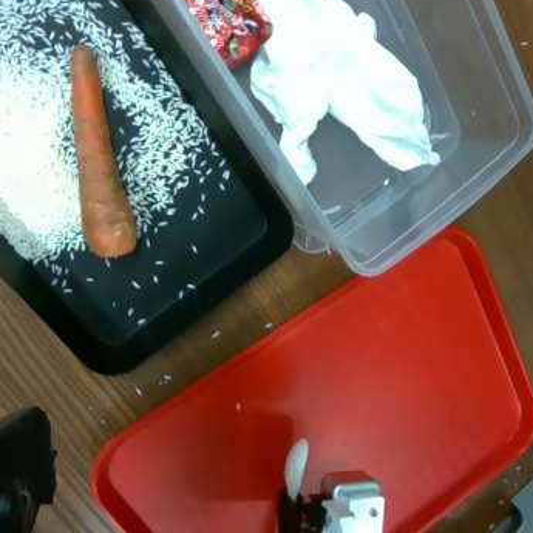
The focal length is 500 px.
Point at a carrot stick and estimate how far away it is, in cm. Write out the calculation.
Position in the image: (108, 229)
Edges: (71, 69), (116, 255)
Span in the image = √((116 − 71)² + (255 − 69)²) = 191 px
True span ≈ 13.0 cm
Depth = focal length × true span ÷ span in the image = 500 × 13.0 ÷ 191 = 34.0 cm
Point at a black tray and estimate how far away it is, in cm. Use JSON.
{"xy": [113, 346], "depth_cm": 39.6}
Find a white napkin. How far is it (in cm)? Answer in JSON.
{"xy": [325, 70], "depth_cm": 37.4}
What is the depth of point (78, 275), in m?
0.38
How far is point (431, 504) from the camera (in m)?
0.55
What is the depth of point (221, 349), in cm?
43.1
